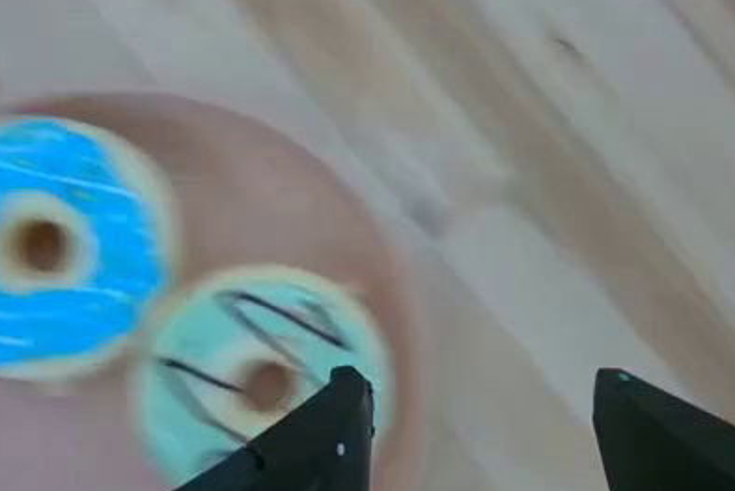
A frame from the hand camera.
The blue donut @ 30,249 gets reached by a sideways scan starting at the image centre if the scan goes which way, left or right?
Left
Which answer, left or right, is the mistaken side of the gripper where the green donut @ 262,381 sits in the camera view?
Right
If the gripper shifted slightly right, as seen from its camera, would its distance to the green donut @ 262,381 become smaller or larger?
Larger
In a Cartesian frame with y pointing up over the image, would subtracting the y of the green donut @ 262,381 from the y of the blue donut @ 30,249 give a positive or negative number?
Positive
